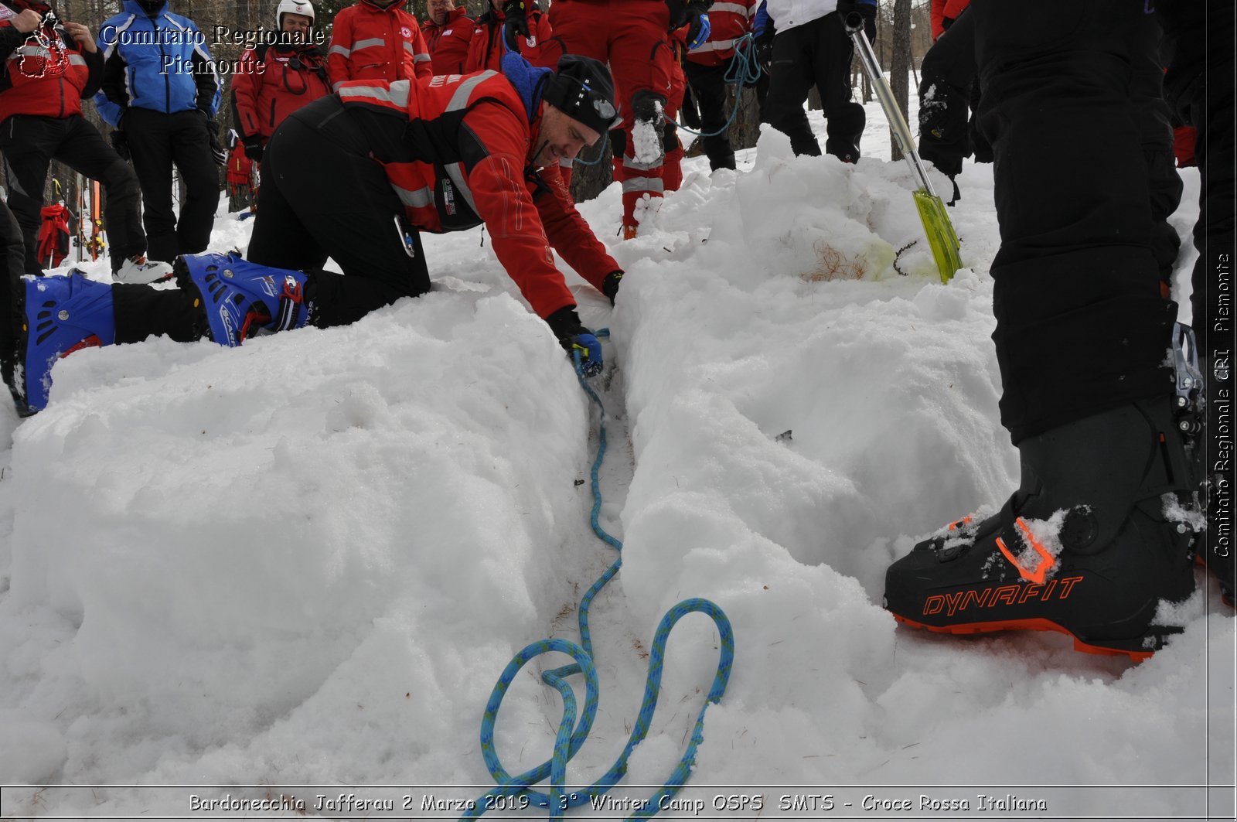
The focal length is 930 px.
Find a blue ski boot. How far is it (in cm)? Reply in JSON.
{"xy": [59, 329], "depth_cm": 180.7}
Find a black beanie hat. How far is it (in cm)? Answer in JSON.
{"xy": [583, 92], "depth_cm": 202.8}
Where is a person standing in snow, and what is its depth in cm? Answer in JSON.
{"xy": [374, 216], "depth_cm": 208.0}
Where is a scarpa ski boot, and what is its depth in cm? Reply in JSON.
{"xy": [1070, 541], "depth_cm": 100.8}
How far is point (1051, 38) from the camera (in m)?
0.997
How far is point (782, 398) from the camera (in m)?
1.488
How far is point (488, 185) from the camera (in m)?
1.911
